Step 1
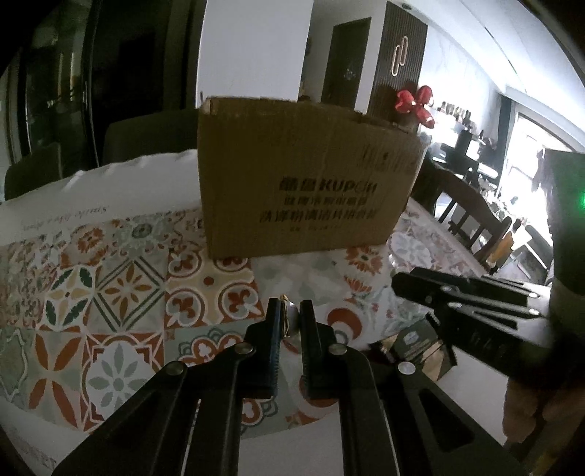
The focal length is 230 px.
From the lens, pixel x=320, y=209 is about 21.8cm away.
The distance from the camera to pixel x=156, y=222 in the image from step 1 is 27.0cm.
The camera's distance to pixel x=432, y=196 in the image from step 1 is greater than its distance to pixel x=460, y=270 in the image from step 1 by 28.0cm.
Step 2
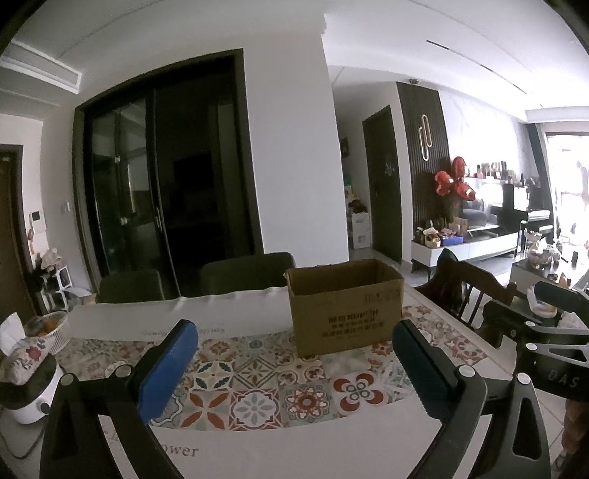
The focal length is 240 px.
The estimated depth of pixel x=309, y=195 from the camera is 157.4cm.
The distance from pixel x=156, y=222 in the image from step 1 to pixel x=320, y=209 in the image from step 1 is 22.1cm.
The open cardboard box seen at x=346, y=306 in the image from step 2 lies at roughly 43.0cm from the camera.
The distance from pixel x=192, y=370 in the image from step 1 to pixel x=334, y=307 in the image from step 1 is 16.3cm.
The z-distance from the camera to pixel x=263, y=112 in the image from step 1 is 14.2cm.
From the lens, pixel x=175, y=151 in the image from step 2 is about 152.1cm away.
